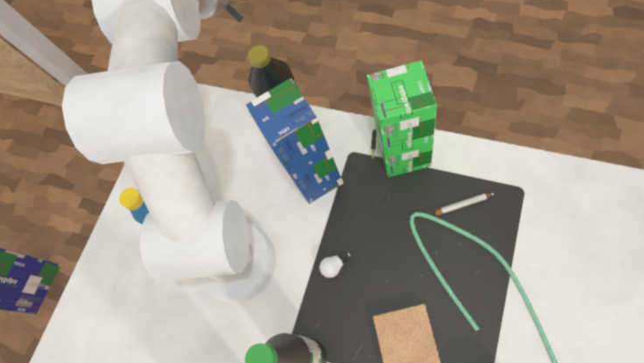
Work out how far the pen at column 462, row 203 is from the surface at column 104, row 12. Best guess: 22.9 inches.
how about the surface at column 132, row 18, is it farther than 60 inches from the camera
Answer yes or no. no
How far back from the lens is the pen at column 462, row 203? Somewhere near 28.0 inches.
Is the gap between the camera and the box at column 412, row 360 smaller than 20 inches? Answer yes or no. no
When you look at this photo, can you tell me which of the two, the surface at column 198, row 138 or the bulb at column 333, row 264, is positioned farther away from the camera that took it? Looks like the bulb at column 333, row 264.
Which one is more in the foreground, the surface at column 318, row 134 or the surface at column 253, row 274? The surface at column 318, row 134 is in front.
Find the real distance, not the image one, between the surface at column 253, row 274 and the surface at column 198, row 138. It comes to 10.5 inches.
